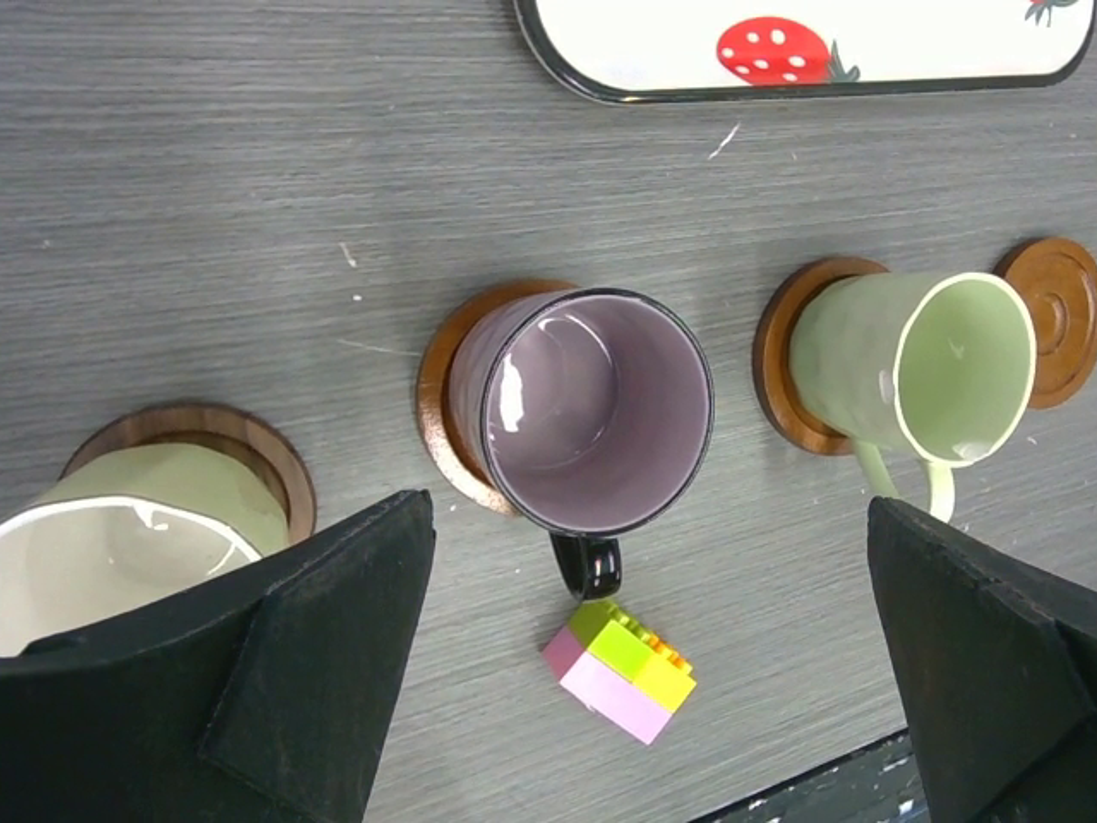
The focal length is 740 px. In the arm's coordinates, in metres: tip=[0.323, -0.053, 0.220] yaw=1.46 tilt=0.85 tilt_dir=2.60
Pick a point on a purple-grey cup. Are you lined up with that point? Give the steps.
Purple-grey cup: at (581, 403)
Where the gripper would land, going straight down: (461, 404)
Offset right in the image ≈ 0.057 m
Offset up in the image ≈ -0.002 m
Image right, in the arm's axes = (cos(yaw), sin(yaw)) = (cos(1.46), sin(1.46)) = (0.111, 0.994)
Image up, in the arm's axes = (-sin(yaw), cos(yaw)) = (-0.994, 0.111)
Move = offset right × image right + offset up × image up = 0.057 × (0.111, 0.994) + (-0.002) × (-0.994, 0.111) = (0.008, 0.056) m
Goal = tip + move = (0.323, -0.053) + (0.008, 0.056) = (0.331, 0.003) m
Distance to move = √(0.008² + 0.056²) = 0.057 m
Lined up (within 0.02 m)? 0.057 ≥ 0.02, so no
